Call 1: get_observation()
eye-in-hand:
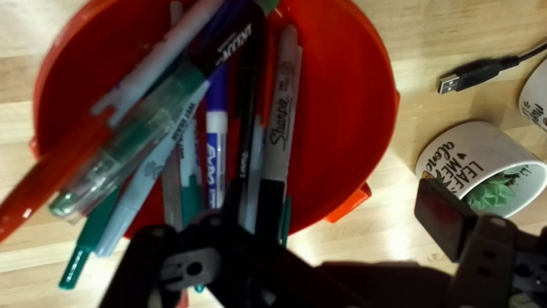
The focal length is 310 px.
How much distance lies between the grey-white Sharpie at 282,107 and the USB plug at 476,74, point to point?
~6.1 inches
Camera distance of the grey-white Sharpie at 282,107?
~6.0 inches
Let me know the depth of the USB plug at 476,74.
~8.6 inches
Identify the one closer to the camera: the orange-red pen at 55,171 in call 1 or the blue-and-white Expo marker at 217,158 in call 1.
the orange-red pen
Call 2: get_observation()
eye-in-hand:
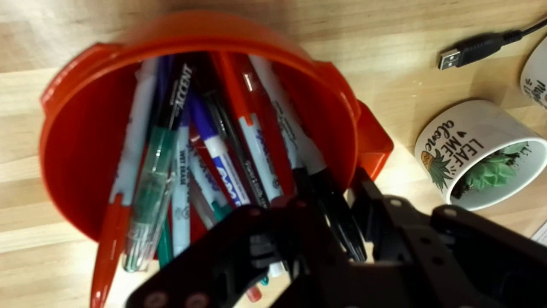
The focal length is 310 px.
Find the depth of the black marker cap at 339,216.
~5.7 inches
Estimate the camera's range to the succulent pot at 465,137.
~9.1 inches
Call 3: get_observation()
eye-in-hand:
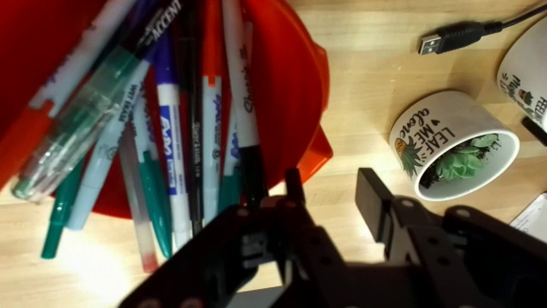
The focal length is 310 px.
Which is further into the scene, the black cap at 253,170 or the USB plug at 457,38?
the USB plug
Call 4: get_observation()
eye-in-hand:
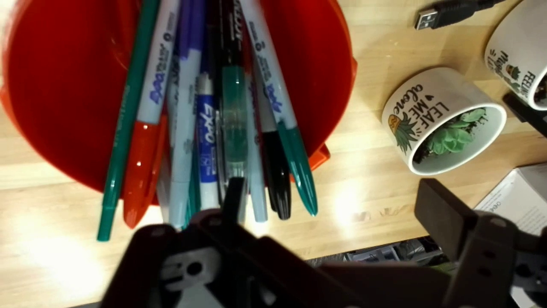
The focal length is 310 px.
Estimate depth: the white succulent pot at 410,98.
~9.9 inches
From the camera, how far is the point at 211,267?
~4.4 inches
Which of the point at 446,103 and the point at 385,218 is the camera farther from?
the point at 385,218
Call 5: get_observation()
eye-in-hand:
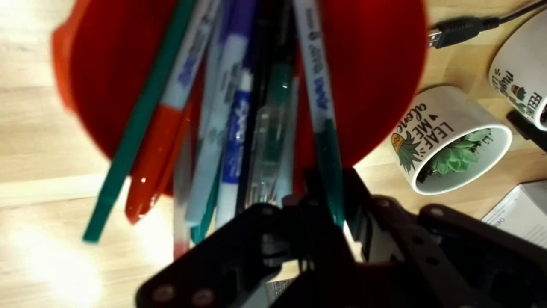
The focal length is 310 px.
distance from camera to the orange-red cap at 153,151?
~5.1 inches
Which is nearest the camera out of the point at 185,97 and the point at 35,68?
the point at 185,97
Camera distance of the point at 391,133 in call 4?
~10.7 inches
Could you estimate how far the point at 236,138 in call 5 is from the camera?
~5.8 inches
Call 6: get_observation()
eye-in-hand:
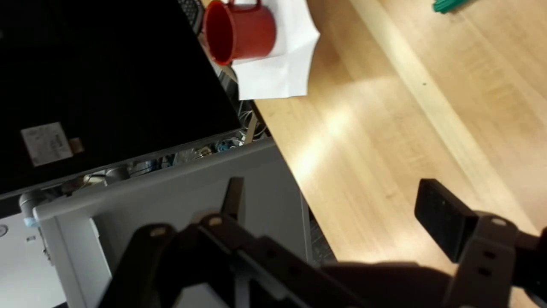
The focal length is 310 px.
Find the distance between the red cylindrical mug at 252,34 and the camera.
~17.7 inches
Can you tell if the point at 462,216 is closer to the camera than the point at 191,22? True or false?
true
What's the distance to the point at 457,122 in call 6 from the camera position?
~12.3 inches
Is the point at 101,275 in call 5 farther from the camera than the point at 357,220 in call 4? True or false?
false
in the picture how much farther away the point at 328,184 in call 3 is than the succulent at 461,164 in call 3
~3.1 inches
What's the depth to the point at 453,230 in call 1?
~5.1 inches
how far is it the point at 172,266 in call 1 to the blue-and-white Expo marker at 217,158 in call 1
~2.3 inches
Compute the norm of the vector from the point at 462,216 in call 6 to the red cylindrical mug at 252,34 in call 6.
~15.5 inches
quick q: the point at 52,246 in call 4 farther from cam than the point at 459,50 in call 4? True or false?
true
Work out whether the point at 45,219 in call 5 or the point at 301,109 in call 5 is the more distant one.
the point at 45,219 in call 5
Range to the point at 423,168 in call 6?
~13.9 inches
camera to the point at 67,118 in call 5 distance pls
~7.7 inches
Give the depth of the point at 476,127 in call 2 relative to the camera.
~9.1 inches
